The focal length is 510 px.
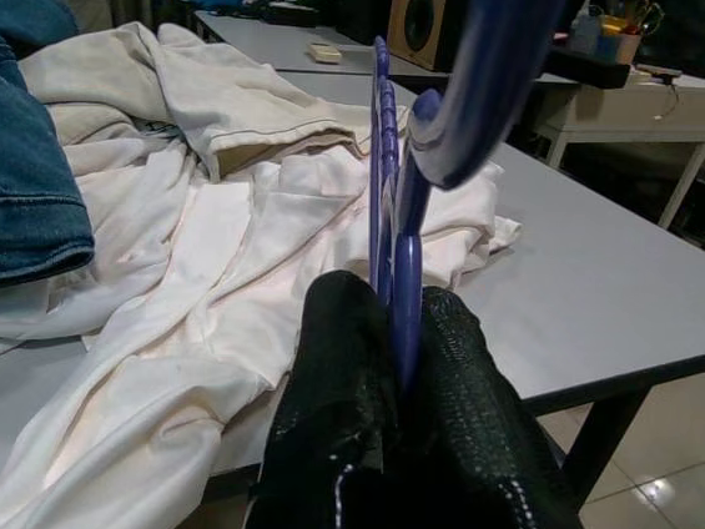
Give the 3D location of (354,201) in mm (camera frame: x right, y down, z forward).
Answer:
(2, -38, 306)

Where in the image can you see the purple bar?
[403, 202]

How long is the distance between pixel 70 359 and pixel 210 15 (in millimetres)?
1291

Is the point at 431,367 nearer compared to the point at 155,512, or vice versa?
the point at 431,367

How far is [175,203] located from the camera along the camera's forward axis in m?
0.29

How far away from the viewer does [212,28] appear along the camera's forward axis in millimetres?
1093

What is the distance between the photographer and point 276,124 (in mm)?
346

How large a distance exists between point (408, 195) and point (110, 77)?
34.9 centimetres

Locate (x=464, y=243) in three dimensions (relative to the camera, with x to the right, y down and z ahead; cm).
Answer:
(6.9, -1.2, 30.6)

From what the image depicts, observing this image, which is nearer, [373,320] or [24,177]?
[373,320]

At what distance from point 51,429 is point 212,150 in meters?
0.19

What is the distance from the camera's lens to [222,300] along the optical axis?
240 millimetres

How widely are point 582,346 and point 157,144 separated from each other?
0.31 meters

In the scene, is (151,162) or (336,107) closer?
(151,162)

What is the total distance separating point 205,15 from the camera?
1270 mm

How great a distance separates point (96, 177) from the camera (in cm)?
30.4

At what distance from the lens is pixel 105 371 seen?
18.7 centimetres

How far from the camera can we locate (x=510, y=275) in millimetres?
333
